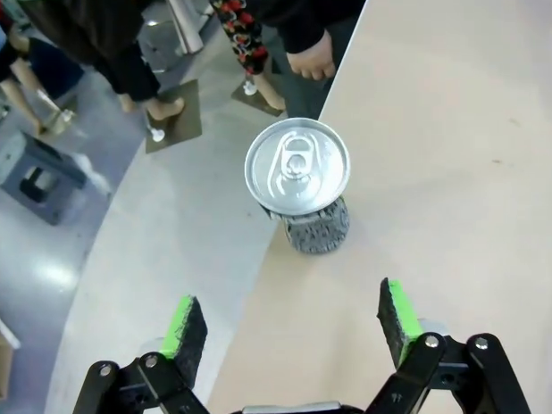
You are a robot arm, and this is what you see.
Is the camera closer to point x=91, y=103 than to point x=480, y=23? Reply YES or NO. NO
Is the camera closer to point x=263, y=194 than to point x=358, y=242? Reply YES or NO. YES
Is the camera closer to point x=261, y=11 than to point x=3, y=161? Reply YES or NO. YES
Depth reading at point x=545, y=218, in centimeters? 21.4
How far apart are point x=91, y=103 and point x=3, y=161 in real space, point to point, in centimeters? 76.5
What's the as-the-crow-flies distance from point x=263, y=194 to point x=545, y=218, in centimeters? 24.9
